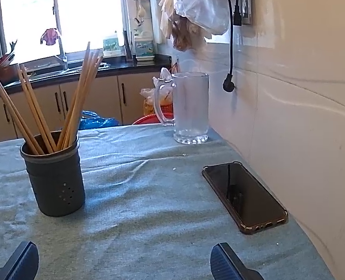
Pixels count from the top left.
[request] Estimate the distance from the camera to the black phone at pixel (244, 197).
[reply] 343 millimeters.
[request] What distance is the dark grey utensil holder at pixel (56, 178) from the camera at?
[reply] 279 millimeters.
[request] How far is it from the dark grey utensil holder at pixel (56, 178) over to the black phone at pixel (244, 197)?
[reply] 267 millimeters.
[request] farther from camera: the point at (224, 197) or the point at (134, 75)?
[reply] The point at (134, 75).
[request] Let me know the depth of the point at (64, 204).
[reply] 297 millimeters.
[request] i need the depth for the point at (238, 35)
[reply] 654 millimeters.
